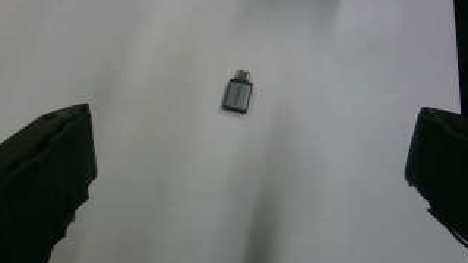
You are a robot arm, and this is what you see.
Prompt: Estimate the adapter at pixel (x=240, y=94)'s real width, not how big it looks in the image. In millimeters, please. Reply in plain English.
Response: From the image, the width of the adapter at pixel (x=240, y=94) is estimated at 16 millimetres.

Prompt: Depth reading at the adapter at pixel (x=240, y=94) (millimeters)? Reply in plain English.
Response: In camera coordinates, the adapter at pixel (x=240, y=94) has a depth of 189 millimetres.

